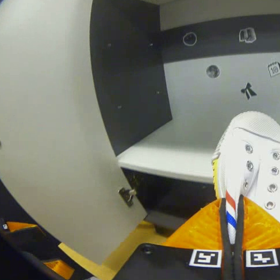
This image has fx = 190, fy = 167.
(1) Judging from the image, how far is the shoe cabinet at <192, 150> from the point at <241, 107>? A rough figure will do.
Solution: around 222 mm
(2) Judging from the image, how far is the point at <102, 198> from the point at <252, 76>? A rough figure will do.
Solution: around 495 mm
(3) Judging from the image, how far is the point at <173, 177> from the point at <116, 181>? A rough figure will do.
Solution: around 155 mm
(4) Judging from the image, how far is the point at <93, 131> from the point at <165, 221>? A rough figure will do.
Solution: around 280 mm
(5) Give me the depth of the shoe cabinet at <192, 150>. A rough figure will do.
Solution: around 363 mm
